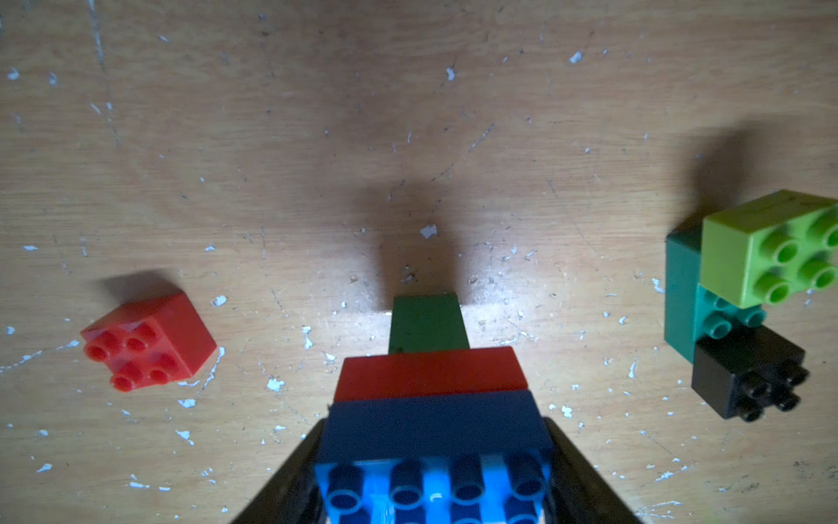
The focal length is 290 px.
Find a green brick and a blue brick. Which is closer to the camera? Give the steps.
Green brick: pixel (769, 243), depth ≈ 10.4 cm
Blue brick: pixel (373, 483), depth ≈ 7.0 cm
Comparison: 7.0 < 10.4
Answer: blue brick
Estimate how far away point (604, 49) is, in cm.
10.6
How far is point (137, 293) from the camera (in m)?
0.13
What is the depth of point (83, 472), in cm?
17.8
